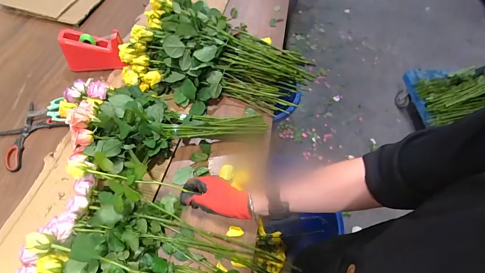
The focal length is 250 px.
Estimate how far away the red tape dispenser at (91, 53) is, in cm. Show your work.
Edges: (58, 42), (123, 42)
Physical size ≈ 21.0 cm
Apparent size = 123 − 58 = 65 px
Depth = focal length × physical size / apparent size = 250 × 21.0 / 65 = 80.8 cm
